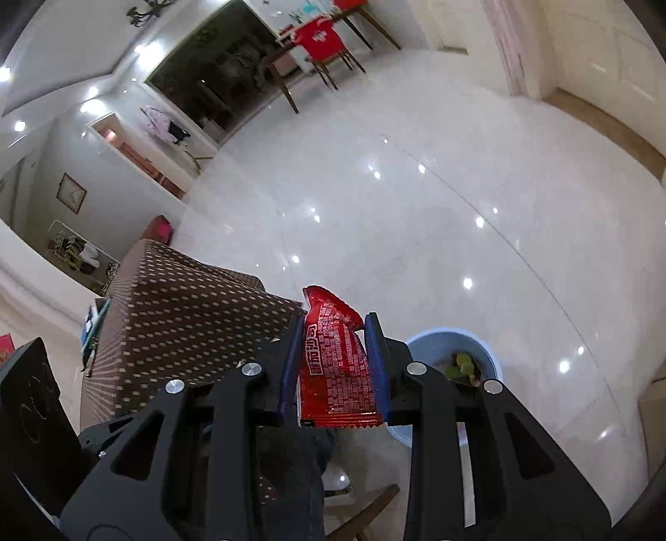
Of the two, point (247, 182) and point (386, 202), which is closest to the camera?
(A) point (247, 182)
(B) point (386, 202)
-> B
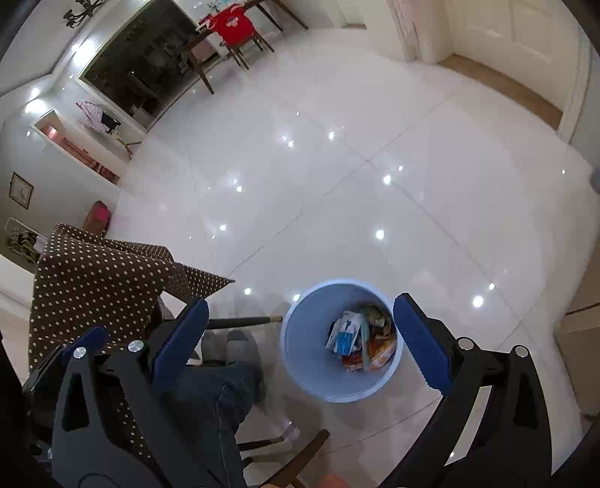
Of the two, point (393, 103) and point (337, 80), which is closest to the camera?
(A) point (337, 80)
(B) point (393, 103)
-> B
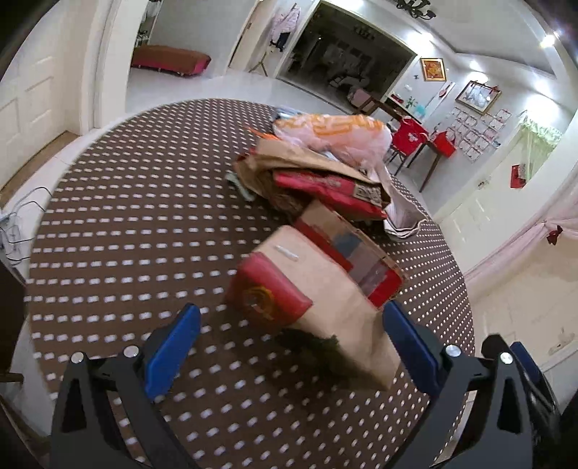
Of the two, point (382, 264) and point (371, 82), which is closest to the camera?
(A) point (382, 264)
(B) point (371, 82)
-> A
